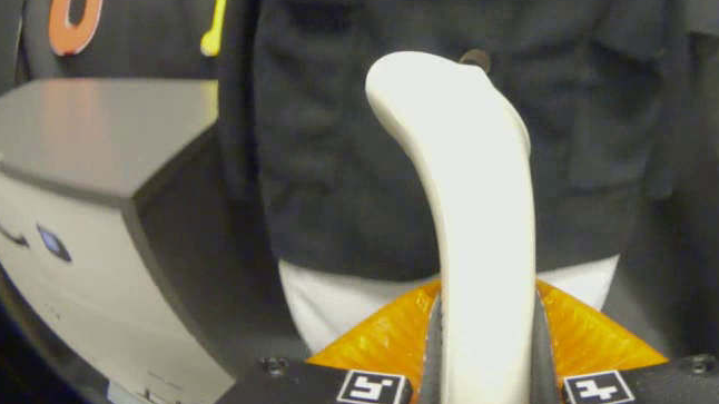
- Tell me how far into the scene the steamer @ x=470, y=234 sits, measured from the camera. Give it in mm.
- I'd say 110 millimeters.
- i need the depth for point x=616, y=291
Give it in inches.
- Looks like 24.9 inches.
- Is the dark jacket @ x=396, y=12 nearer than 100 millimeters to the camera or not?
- No.
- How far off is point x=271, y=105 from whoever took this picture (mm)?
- 251 millimeters or so.
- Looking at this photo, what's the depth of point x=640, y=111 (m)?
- 0.219 meters, roughly.
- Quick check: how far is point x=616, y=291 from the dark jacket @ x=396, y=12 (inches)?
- Straight line: 30.9 inches.
